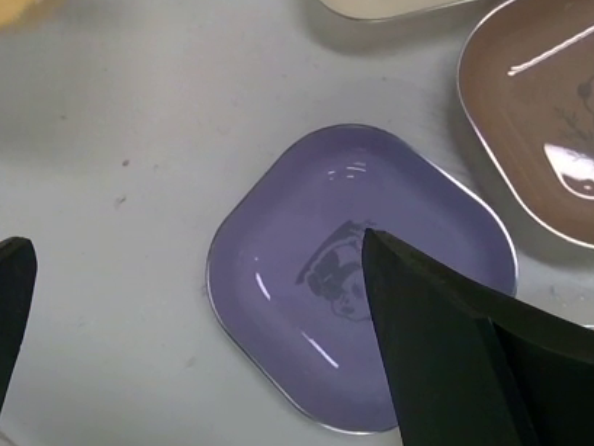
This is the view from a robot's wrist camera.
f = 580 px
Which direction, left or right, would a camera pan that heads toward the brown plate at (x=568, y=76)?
right
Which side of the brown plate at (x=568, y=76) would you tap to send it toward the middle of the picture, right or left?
right
